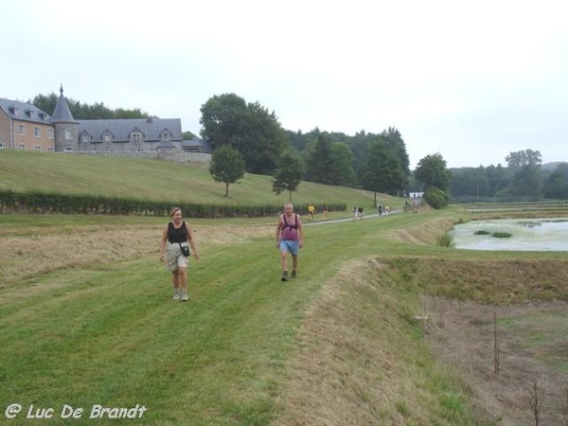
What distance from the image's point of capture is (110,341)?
8.38 m

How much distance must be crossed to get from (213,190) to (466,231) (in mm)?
31318

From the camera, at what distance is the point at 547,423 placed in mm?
9297

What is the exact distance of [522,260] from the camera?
65.7 ft

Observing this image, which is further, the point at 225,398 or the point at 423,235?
the point at 423,235

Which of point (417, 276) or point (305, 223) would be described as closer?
point (417, 276)

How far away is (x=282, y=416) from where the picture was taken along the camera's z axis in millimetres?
6270

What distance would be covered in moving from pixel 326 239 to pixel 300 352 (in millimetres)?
19356

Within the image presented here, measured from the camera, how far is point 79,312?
397 inches

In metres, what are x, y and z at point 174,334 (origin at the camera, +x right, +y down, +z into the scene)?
(-1.71, 1.91, 8.76)

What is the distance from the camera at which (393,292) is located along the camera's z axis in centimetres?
1717

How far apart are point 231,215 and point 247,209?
299 cm

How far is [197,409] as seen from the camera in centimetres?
612

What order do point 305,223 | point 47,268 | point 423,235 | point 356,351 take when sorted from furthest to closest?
1. point 305,223
2. point 423,235
3. point 47,268
4. point 356,351

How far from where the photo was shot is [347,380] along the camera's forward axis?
27.0 ft

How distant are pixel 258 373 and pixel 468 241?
31584mm

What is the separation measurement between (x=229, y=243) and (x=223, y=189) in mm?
44109

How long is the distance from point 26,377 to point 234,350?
9.04ft

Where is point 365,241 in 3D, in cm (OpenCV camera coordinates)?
(379, 134, 2588)

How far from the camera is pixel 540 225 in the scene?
5038 cm

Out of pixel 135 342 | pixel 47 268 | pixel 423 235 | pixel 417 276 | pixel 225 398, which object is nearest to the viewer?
pixel 225 398

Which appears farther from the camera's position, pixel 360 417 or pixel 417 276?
pixel 417 276

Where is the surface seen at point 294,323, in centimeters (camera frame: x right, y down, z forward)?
(19, 197, 997)
